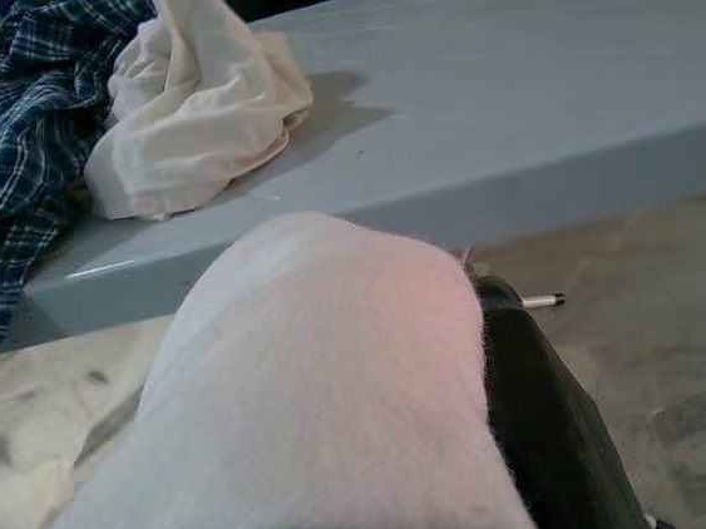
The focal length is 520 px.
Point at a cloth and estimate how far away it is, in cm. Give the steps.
Position in the image: (212, 94)
Endpoints: (128, 216), (249, 29)
Size in pixels = sqrt((249 - 128)**2 + (216 - 29)**2) = 223 px
Real size ~ 15.9 cm
Depth = focal length * real size / size in pixels = 520 * 15.9 / 223 = 37.1 cm
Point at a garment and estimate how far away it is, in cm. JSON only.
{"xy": [57, 49], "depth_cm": 40.2}
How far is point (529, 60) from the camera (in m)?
0.400
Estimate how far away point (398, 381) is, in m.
0.081
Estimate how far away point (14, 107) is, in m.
0.342
